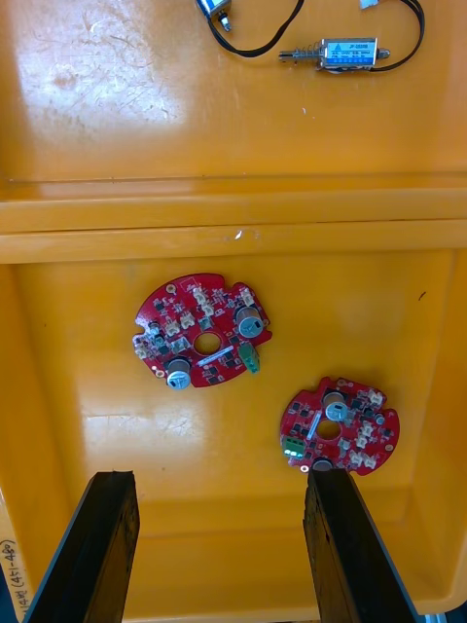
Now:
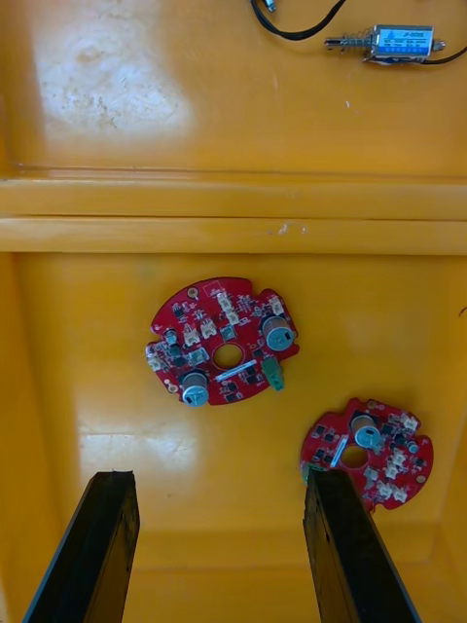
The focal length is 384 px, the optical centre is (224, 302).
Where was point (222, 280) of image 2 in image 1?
[197, 276]
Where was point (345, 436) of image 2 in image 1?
[319, 411]
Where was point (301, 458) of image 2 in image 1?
[280, 433]
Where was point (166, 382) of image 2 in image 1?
[154, 368]
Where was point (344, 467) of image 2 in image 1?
[320, 439]
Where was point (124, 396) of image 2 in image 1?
[117, 382]
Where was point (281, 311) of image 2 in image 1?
[252, 302]
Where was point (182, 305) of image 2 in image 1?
[162, 300]
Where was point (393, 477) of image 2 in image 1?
[363, 446]
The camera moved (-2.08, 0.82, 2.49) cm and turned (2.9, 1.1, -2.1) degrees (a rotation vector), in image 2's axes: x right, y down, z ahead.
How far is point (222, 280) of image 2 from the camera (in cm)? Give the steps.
Match in image 1: (197, 276)
Lens distortion: small
Without the rotation = (197, 276) rotated by (-2.9, -1.1, 2.1) degrees = (190, 294)
Shift in x = 190 − 222 = -32 px
Pixels from centre = 190 − 224 = -34 px
Depth = (focal length × move right − pixels from centre × move ahead) ÷ shift = (384 × (-2.08) − (-34) × 2.49) ÷ (-32) = (-798.72 − (-84.66)) ÷ (-32) = -714.06 ÷ (-32) = 22.3 cm
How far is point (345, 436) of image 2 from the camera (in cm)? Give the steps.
Match in image 1: (319, 411)
Lens distortion: small
Without the rotation = (319, 411) rotated by (-2.9, -1.1, 2.1) degrees = (308, 435)
Shift in x = 308 − 345 = -37 px
Pixels from centre = 308 − 224 = 84 px
Depth = (focal length × move right − pixels from centre × move ahead) ÷ shift = (384 × (-2.08) − 84 × 2.49) ÷ (-37) = (-798.72 − 209.16) ÷ (-37) = -1007.88 ÷ (-37) = 27.2 cm
